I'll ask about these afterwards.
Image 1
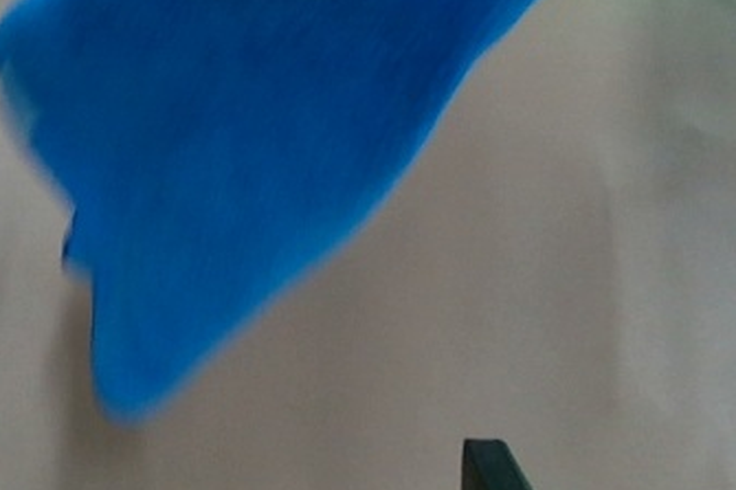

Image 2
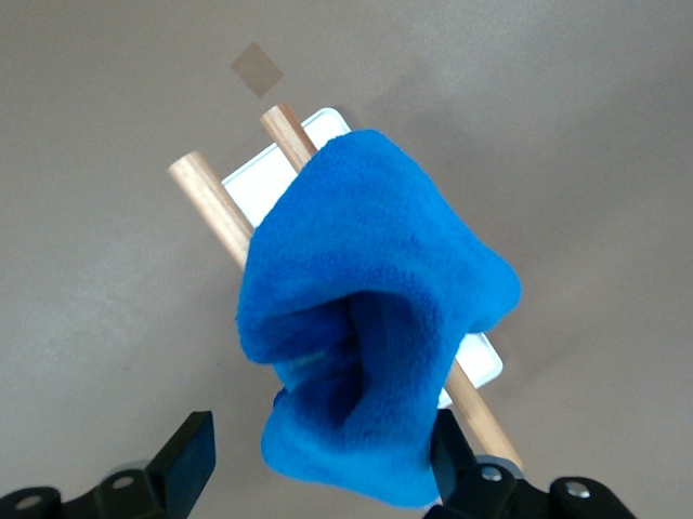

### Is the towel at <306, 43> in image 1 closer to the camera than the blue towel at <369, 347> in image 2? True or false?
false

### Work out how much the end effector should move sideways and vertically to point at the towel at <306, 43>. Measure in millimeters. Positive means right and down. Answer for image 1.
21, -82

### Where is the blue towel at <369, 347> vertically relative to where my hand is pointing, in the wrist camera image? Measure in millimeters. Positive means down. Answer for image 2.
-35

